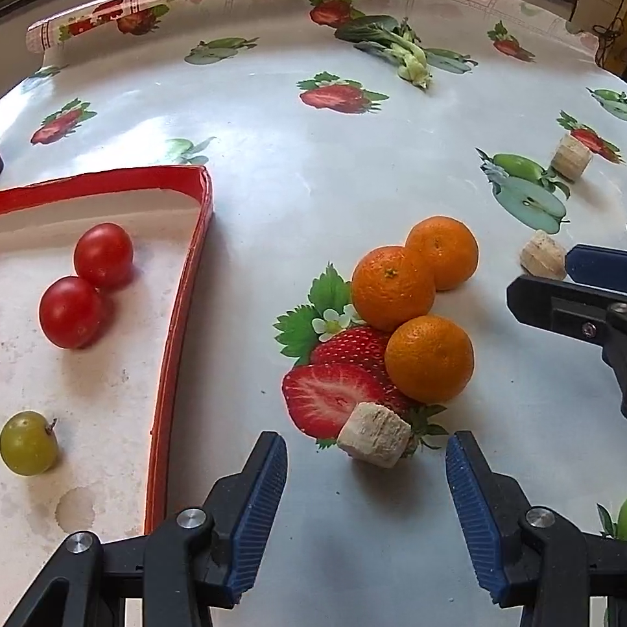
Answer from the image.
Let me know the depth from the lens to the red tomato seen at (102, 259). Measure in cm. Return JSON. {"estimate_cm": 15.1}
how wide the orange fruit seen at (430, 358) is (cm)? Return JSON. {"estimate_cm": 3.4}
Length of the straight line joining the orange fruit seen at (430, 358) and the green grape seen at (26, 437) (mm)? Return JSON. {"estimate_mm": 160}
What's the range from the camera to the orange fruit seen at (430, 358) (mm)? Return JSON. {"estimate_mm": 144}
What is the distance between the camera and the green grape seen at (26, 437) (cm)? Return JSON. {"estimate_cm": 10.9}
